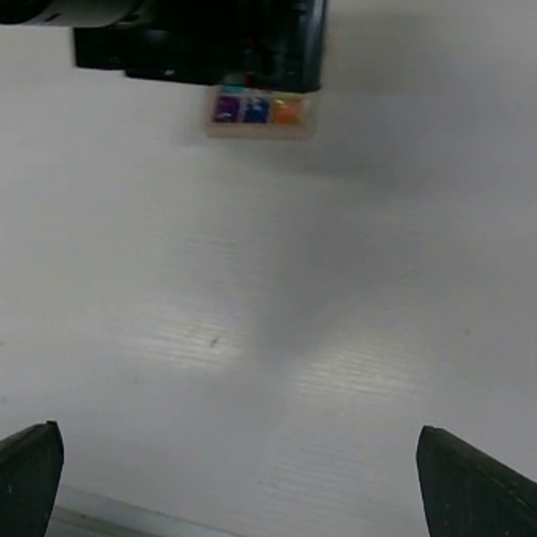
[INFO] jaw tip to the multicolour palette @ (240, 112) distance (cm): 30
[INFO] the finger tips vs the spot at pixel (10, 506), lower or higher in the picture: higher
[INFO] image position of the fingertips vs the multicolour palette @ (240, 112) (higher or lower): lower
